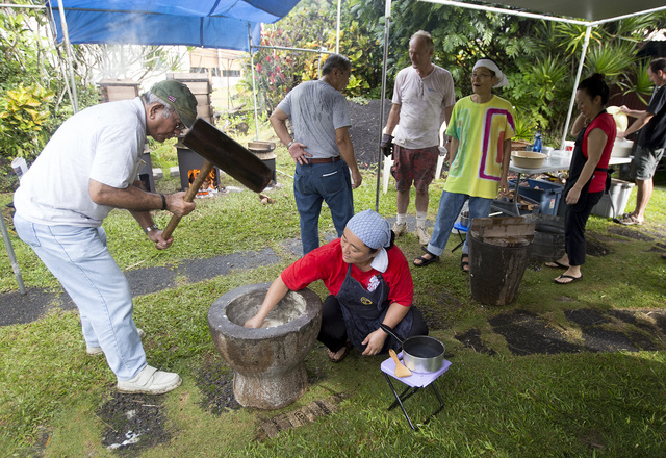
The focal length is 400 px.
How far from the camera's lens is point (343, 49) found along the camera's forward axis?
39.1 ft

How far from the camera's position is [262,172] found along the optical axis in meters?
2.41

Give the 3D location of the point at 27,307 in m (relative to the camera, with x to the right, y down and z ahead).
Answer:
(-2.63, 0.68, 3.44)

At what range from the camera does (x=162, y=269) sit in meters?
4.15

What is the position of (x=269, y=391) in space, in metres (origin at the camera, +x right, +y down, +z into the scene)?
(-0.38, 0.97, 2.39)

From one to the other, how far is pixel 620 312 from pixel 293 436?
306 centimetres

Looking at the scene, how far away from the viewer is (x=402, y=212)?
4953 mm

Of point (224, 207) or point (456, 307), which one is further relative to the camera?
point (224, 207)

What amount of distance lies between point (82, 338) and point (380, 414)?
2.30 meters

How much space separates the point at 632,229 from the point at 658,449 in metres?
4.23

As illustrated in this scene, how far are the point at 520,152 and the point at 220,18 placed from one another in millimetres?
5640

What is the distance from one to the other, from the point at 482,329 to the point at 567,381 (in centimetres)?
74

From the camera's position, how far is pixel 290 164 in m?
8.70

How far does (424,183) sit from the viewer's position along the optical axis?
4.62 m

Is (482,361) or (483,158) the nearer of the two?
(482,361)

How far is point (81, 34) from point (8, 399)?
5634mm

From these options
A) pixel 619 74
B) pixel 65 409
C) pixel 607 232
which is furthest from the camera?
pixel 619 74

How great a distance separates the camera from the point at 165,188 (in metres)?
6.82

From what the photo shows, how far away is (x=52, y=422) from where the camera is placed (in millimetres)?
2324

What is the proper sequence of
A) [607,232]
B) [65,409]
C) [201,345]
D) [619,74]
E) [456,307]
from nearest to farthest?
1. [65,409]
2. [201,345]
3. [456,307]
4. [607,232]
5. [619,74]

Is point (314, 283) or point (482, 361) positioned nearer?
point (482, 361)

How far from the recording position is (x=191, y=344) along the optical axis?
2.98m

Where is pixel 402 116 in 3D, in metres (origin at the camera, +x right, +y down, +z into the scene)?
(0.78, -1.28, 4.52)
